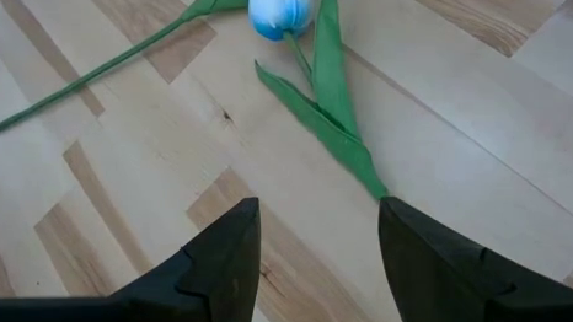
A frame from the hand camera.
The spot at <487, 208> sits 18cm from the camera.
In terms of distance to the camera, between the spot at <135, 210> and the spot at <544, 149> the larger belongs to the spot at <135, 210>.
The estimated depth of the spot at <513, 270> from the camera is 7cm.
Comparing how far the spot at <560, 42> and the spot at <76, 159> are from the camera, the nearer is the spot at <560, 42>.
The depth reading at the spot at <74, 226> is 26cm.
